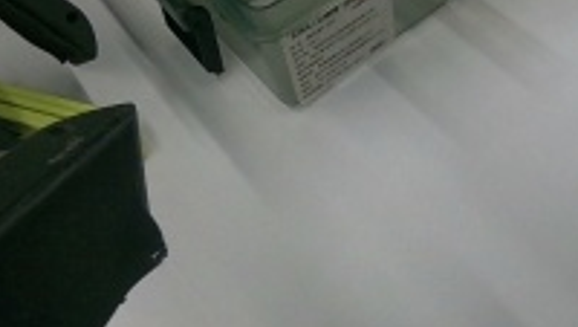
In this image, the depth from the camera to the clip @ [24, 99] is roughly 18.3 centimetres.
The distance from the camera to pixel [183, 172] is 17.7 centimetres.
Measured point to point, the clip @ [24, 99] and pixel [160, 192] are 4.6 centimetres apart.
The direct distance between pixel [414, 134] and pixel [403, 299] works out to 4.5 centimetres.
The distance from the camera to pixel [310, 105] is 18.0 centimetres.
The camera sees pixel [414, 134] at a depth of 16.8 centimetres.
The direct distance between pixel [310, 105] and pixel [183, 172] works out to 3.9 centimetres.
